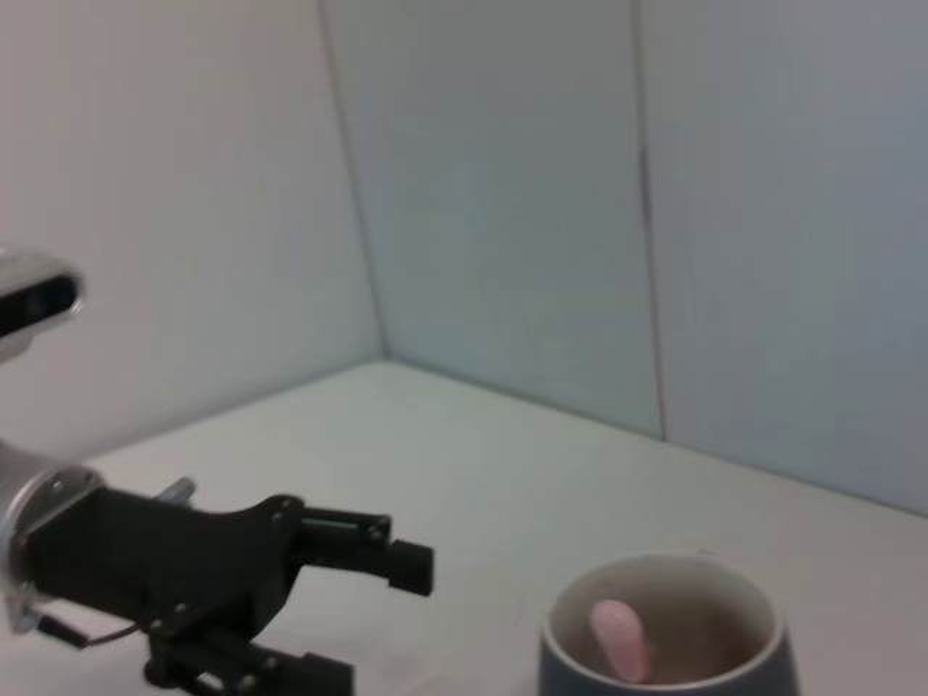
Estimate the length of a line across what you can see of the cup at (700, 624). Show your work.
True size: about 7.8 cm
Edges: (544, 624), (788, 624)
Apparent size = 788 - 544 = 244 px
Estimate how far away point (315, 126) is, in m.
0.85
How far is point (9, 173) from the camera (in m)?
0.70
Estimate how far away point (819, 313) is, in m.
0.50
